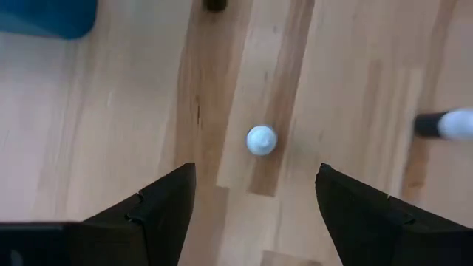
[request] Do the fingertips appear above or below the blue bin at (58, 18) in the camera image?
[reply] below
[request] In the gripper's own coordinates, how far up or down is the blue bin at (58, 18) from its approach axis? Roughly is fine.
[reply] up by 3 in
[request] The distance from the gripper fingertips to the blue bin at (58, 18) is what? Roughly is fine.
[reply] 6 in
